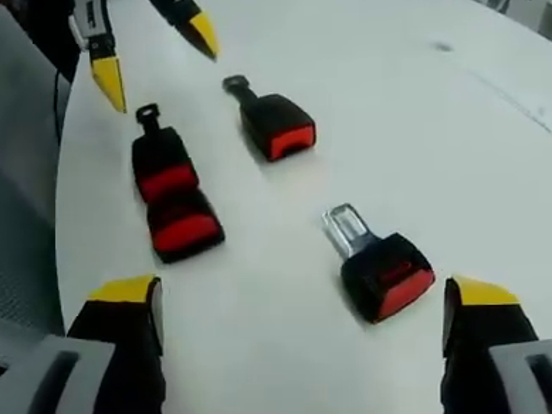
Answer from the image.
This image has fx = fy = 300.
From this vantage point, how far off is the spot at pixel (148, 131)? [mm] Just the number.
297
Need to know how much deeper the spot at pixel (257, 65) is than the spot at pixel (101, 297). [mm] Just the number.
318
Please determine how far apart the spot at pixel (101, 297) and the spot at pixel (257, 65) are. [mm] Just the number.
392
Depth reading at the spot at pixel (310, 104)? [mm] Just the number.
343
